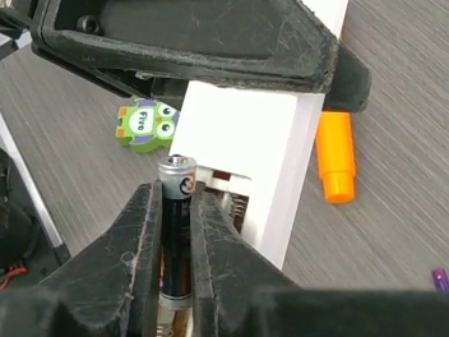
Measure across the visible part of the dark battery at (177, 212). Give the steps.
Actual size ≈ 3.9 cm
Edge pixels: (177, 156), (177, 309)
Apparent size = 309 - 156 = 153 px
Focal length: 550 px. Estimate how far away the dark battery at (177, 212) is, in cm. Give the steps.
Depth = focal length × actual size / apparent size = 550 × 3.9 / 153 = 14.0 cm
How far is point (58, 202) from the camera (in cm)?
55.4
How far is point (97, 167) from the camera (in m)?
0.56
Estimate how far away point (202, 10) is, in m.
0.15
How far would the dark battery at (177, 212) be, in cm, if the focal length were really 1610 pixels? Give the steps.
Depth = focal length × actual size / apparent size = 1610 × 3.9 / 153 = 41.0 cm
